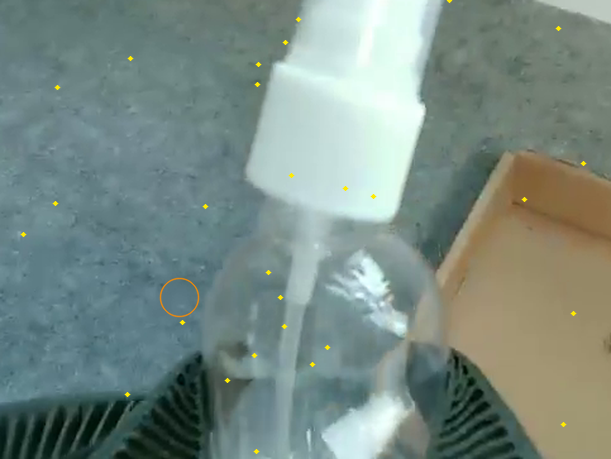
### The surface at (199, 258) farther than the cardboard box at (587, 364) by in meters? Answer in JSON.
{"result_m": 0.069}

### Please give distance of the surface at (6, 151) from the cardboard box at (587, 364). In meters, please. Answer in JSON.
{"result_m": 0.377}

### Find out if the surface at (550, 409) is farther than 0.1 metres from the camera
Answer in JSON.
{"result": true}

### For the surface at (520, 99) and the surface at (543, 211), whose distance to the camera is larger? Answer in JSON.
{"result": "surface at (520, 99)"}

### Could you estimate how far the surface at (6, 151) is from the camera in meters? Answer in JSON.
{"result_m": 0.399}

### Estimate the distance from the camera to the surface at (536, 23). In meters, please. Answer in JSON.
{"result_m": 0.381}

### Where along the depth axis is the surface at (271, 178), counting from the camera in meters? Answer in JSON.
{"result_m": 0.093}

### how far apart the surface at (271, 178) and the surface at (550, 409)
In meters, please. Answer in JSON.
{"result_m": 0.220}

